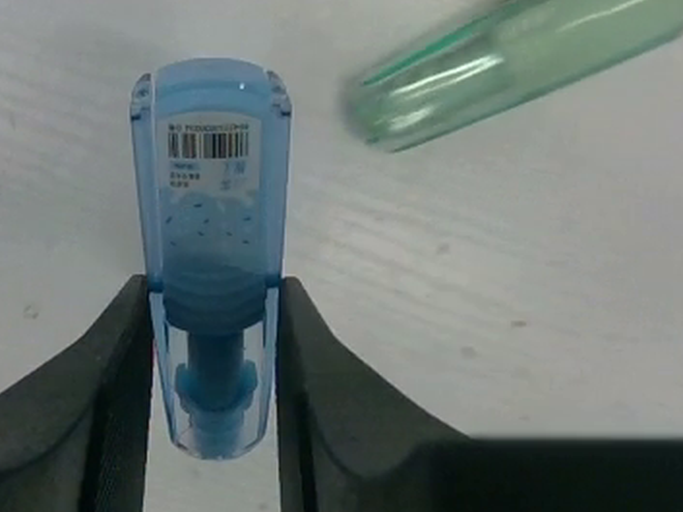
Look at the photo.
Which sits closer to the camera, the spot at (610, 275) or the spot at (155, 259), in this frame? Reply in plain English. Of the spot at (610, 275) and the spot at (155, 259), the shallower in depth is the spot at (155, 259).
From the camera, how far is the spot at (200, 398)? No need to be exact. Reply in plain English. Relative to the camera, the spot at (200, 398) sits at a depth of 152 mm.
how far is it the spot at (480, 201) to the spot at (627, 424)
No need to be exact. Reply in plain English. The estimated distance from the spot at (627, 424) to the spot at (480, 201) is 92 mm.
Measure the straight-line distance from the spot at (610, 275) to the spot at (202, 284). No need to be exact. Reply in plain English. The direct distance between the spot at (610, 275) and the spot at (202, 284) works out to 143 mm.
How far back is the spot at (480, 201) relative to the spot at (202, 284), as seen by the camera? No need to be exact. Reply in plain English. Relative to the camera, the spot at (480, 201) is deeper than the spot at (202, 284) by 81 mm.
